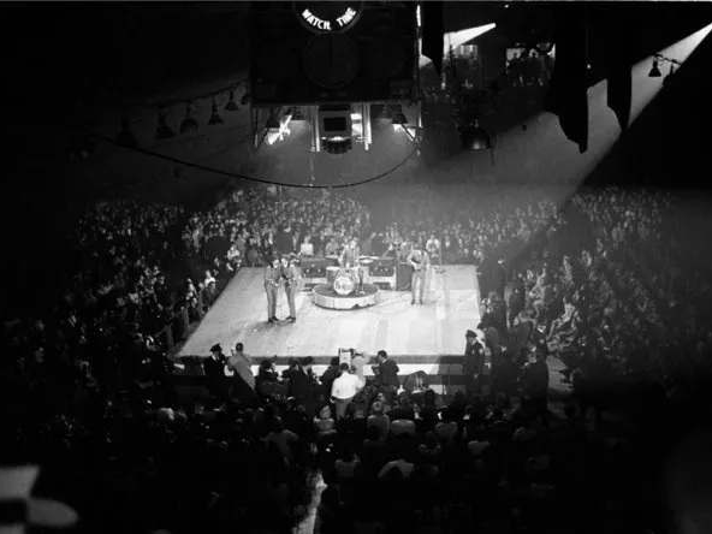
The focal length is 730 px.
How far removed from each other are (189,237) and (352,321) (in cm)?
521

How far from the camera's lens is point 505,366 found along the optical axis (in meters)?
9.28

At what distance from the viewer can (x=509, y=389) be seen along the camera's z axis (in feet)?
30.5

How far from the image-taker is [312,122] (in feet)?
50.1

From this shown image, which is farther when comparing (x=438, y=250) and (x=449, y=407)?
(x=438, y=250)

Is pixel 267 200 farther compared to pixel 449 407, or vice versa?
pixel 267 200

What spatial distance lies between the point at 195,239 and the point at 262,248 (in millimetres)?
1541

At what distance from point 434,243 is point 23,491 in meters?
10.8

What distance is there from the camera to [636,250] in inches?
506

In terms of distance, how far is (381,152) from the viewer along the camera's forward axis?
942 inches

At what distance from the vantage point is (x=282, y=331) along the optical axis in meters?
12.5

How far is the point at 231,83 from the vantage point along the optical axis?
18081mm

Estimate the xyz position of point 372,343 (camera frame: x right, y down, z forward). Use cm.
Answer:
(26, 122, 1173)

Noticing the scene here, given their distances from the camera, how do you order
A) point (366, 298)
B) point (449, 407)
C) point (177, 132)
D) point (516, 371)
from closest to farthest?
1. point (449, 407)
2. point (516, 371)
3. point (366, 298)
4. point (177, 132)

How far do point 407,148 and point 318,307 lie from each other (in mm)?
11478

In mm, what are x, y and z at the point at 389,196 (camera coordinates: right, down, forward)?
(1004, -2139, 22301)

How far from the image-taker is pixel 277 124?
1291 cm

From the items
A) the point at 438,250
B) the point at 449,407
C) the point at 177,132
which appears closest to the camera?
the point at 449,407

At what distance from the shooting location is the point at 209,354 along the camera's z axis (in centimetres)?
1156

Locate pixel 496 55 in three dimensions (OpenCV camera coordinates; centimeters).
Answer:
(399, -601, 2091)

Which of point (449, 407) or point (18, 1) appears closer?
point (18, 1)

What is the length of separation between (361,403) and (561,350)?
12.6ft

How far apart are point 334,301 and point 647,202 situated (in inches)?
312
